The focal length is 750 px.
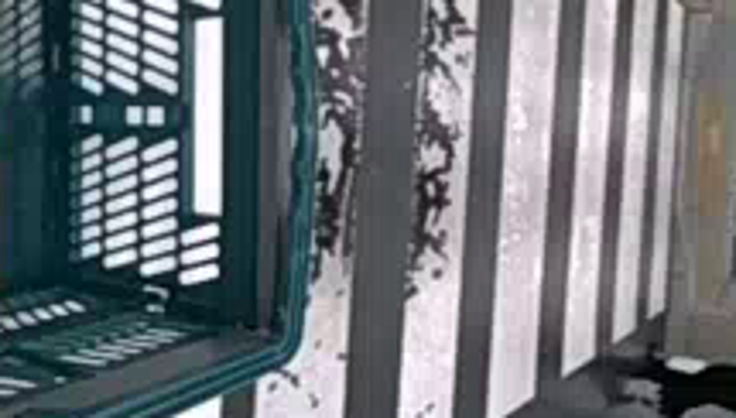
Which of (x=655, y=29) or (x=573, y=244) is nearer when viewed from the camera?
(x=573, y=244)

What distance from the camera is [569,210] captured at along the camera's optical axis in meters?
3.79

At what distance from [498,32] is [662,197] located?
3214 millimetres

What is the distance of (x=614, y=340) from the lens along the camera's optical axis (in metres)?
4.73

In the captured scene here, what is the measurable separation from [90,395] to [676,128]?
19.839 feet

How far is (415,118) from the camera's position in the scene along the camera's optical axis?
92.50 inches

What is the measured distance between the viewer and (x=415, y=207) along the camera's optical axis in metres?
2.40

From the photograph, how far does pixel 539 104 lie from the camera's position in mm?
3293

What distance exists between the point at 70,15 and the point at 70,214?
4.16 inches

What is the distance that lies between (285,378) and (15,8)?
1.62m

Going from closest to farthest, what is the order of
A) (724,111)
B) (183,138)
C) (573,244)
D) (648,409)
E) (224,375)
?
(224,375) → (183,138) → (573,244) → (648,409) → (724,111)

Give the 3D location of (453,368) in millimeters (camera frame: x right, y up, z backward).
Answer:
(288, -563, -2774)

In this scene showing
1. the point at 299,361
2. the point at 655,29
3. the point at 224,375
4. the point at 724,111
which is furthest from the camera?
the point at 724,111

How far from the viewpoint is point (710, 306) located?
22.010 feet

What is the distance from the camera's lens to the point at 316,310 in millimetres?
1978

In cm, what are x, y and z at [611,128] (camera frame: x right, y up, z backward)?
(130.0, 45.2, -430.0)

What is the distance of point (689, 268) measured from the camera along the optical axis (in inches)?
245.53

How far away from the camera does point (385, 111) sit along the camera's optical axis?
2.18 m

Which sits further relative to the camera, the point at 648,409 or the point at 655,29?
the point at 648,409

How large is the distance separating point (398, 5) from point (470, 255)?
3.319 ft

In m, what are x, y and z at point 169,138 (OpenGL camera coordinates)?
(-0.095, 0.033, -0.342)

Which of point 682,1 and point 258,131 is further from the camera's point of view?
point 682,1

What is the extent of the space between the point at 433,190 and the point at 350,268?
52.7 cm
